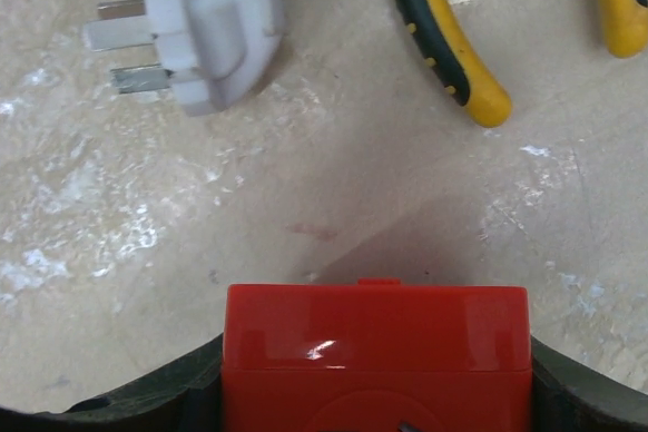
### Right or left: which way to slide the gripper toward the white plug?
left

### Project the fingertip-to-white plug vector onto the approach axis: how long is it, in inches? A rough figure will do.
1in

